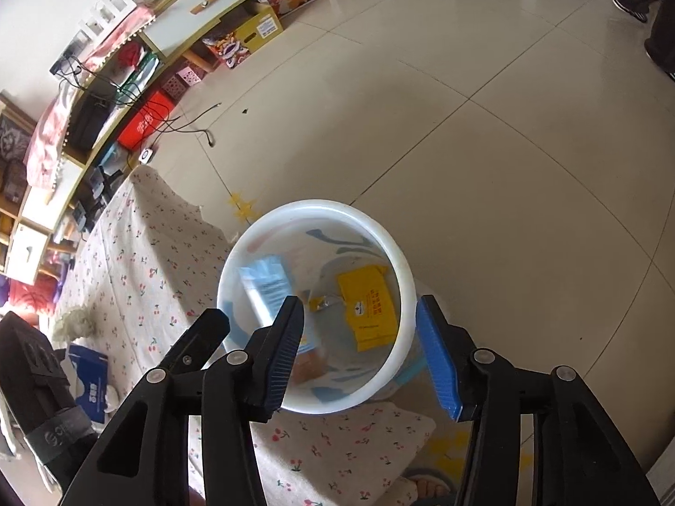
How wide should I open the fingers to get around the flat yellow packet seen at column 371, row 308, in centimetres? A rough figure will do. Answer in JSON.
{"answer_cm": 6}
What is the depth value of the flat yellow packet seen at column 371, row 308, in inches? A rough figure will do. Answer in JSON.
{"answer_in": 14}
